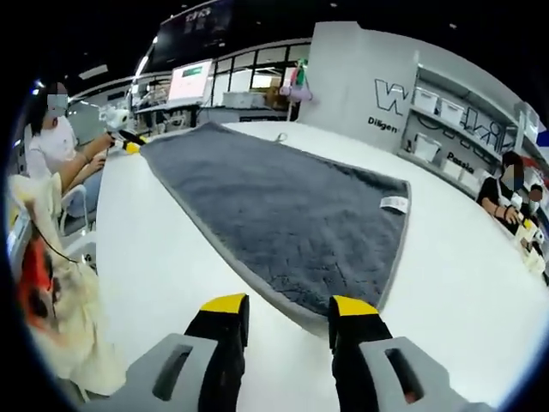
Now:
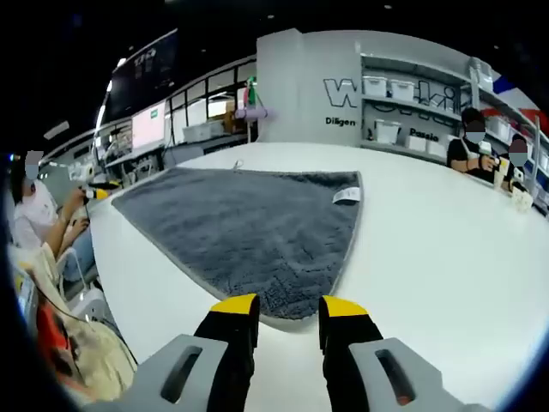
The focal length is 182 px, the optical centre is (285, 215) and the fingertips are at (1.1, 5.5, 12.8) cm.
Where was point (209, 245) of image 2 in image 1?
[246, 219]
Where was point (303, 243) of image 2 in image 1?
[351, 243]
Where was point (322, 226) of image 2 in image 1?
[369, 229]
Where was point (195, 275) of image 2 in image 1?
[227, 250]
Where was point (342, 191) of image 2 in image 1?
[391, 198]
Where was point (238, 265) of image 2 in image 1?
[280, 252]
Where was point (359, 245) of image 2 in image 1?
[403, 260]
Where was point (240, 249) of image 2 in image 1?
[283, 233]
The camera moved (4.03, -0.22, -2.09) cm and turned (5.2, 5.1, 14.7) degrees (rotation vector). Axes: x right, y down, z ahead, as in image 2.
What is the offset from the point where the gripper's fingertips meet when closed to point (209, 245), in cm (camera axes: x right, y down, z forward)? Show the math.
In image 1: (246, 219)
Lens distortion: too large to triangulate
Depth: about 23.0 cm
Right of the camera: about -10.3 cm
Down from the camera: about 4.1 cm
Offset = (right, down, depth) - fingertips = (-10.3, 4.1, 23.0) - (1.1, 5.5, 12.8) = (-11.4, -1.4, 10.2) cm
If I closed now, would that point be between the fingertips? no
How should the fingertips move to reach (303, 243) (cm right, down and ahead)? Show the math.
In image 1: (351, 243)
Lens distortion: too large to triangulate
Depth: about 22.9 cm
Right of the camera = (x - centre x) * depth / focal length = (303 - 285) * 22.9 / 182 = 2.3 cm
Down from the camera = (y - centre y) * depth / focal length = (243 - 215) * 22.9 / 182 = 3.5 cm
Offset = (right, down, depth) - fingertips = (2.3, 3.5, 22.9) - (1.1, 5.5, 12.8) = (1.2, -2.0, 10.1) cm
If I closed now, would that point be between the fingertips? no
